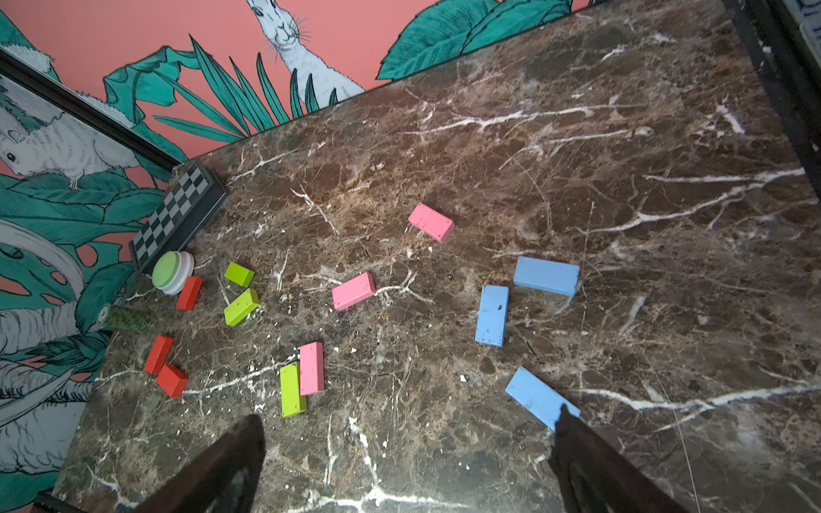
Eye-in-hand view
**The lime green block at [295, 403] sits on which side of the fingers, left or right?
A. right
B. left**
B. left

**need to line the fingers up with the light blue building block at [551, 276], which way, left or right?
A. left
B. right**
B. right

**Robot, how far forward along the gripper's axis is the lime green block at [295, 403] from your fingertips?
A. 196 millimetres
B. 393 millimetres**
A. 196 millimetres

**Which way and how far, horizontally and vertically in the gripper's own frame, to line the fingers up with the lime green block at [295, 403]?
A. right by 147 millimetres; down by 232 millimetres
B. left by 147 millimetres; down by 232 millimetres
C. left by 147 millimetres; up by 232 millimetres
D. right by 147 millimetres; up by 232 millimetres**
B. left by 147 millimetres; down by 232 millimetres

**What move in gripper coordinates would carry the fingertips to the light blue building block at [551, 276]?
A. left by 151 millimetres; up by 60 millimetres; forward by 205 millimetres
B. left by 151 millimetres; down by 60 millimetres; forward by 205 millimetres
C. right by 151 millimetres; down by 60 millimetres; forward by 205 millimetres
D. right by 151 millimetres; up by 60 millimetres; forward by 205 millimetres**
C. right by 151 millimetres; down by 60 millimetres; forward by 205 millimetres

